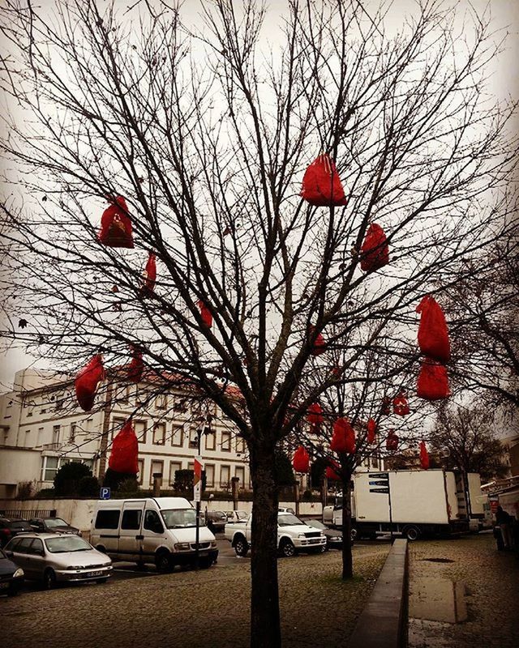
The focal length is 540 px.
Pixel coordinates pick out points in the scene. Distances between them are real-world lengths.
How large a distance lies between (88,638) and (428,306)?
7.25 m

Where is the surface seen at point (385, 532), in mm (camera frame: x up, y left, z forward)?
(-11417, -6895, 29312)

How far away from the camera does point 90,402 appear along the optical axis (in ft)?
18.2

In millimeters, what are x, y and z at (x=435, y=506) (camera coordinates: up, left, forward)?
(-9258, -8888, 27141)

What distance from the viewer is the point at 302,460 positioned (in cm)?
909

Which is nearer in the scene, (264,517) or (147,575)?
(264,517)

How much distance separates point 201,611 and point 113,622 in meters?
1.66

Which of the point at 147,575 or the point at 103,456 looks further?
the point at 147,575

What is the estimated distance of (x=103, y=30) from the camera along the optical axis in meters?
6.11

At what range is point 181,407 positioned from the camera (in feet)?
25.1

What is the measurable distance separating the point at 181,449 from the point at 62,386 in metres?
45.5

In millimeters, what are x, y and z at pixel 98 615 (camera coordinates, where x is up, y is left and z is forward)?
(-5544, 3061, 10195)

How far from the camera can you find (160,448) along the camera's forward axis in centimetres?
4972

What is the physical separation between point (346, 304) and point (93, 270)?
11.1 ft

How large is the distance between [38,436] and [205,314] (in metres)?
46.0

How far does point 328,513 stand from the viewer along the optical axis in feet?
124

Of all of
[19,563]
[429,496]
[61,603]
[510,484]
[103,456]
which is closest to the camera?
[103,456]

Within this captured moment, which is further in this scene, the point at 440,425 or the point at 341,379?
the point at 440,425

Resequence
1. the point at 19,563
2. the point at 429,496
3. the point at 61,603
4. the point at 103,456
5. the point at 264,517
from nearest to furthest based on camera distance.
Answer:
the point at 264,517, the point at 103,456, the point at 61,603, the point at 19,563, the point at 429,496

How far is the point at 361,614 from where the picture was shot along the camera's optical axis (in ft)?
25.8

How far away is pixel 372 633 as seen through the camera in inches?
262

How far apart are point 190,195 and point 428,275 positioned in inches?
122

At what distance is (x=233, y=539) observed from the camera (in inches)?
928
